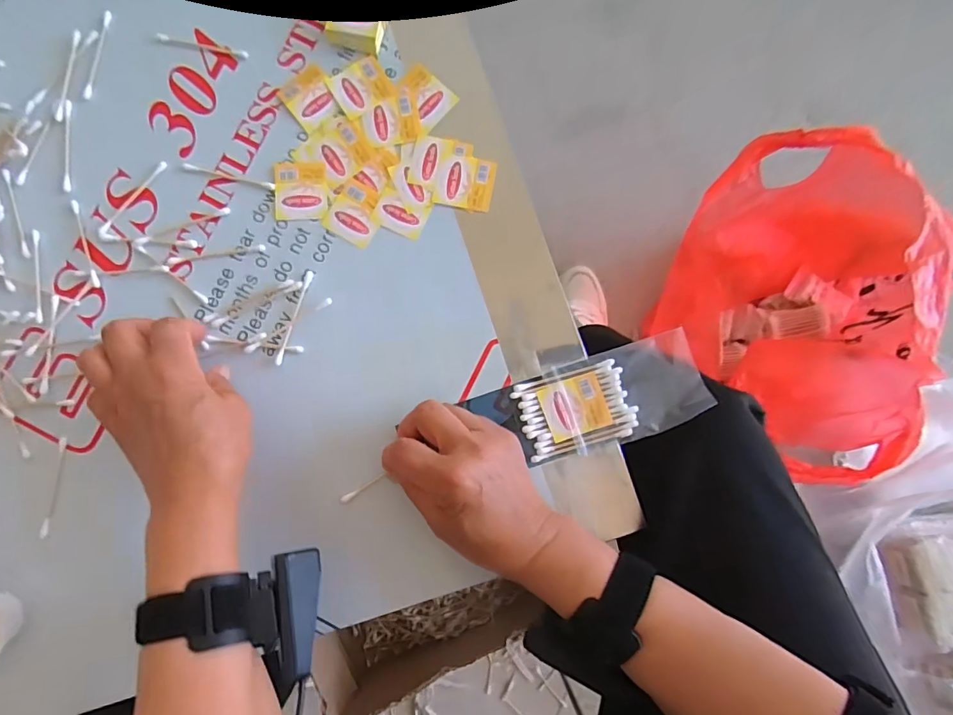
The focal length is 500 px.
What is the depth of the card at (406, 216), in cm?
37.4
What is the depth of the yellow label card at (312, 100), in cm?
38.4
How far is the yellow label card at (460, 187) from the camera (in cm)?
37.1
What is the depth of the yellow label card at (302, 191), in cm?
37.6
